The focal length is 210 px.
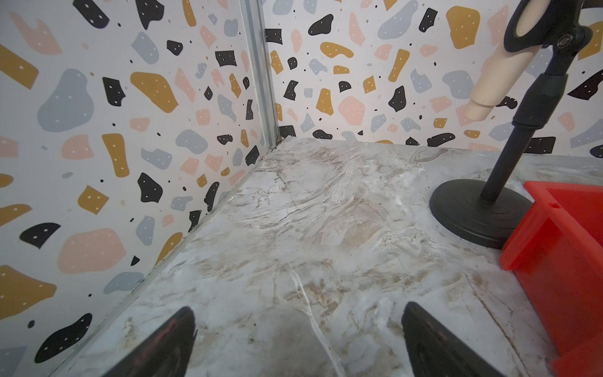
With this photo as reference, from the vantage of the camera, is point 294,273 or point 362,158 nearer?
point 294,273

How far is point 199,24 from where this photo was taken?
33.7 centimetres

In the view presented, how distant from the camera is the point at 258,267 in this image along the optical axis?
24.7 cm

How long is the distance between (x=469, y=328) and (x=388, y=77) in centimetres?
39.6

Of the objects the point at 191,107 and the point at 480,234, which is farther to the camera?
the point at 191,107

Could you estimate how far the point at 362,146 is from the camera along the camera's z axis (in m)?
0.453

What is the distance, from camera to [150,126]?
292 mm

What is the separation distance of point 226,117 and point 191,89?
0.279 feet

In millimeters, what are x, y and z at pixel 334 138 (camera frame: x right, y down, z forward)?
(90, -137, 519)

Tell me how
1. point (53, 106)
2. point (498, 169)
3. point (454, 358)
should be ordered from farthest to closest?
point (498, 169) > point (53, 106) > point (454, 358)

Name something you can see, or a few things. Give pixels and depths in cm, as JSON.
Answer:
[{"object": "black round-based stand", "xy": [473, 215], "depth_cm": 25.4}]

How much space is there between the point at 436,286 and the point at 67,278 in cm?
39.2

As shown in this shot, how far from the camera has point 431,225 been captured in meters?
0.270

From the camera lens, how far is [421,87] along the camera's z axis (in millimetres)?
399

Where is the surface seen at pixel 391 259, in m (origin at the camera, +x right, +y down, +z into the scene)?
(0.106, 0.064, 0.237)

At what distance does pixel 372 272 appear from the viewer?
0.746 ft

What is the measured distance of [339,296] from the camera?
21.2 centimetres

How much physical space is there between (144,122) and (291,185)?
0.739 ft
